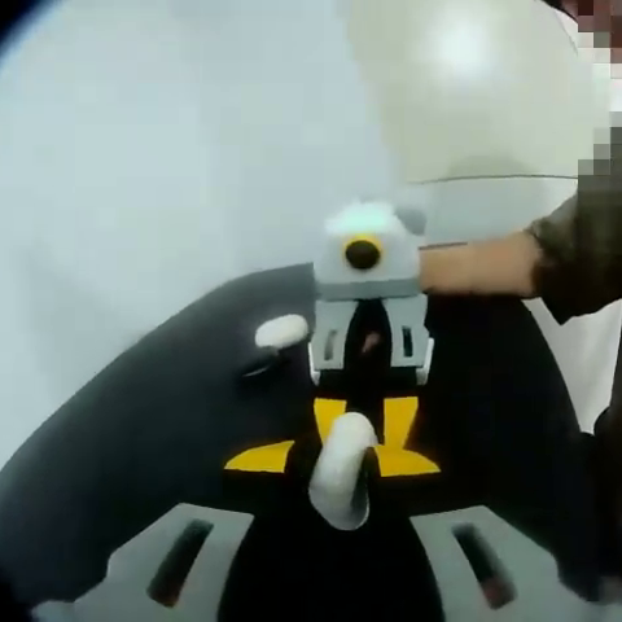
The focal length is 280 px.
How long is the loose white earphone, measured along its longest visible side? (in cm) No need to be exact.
6 cm

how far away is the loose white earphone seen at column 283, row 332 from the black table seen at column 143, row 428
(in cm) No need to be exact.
20 cm

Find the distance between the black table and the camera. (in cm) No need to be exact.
22 cm

